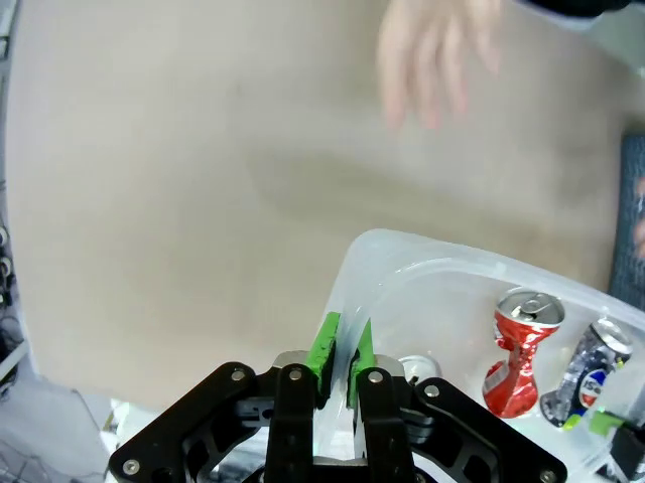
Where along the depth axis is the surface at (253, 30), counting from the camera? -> About 0.319 m.
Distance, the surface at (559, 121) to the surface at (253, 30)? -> About 0.364 m.
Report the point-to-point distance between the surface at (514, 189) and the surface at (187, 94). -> About 0.376 m.
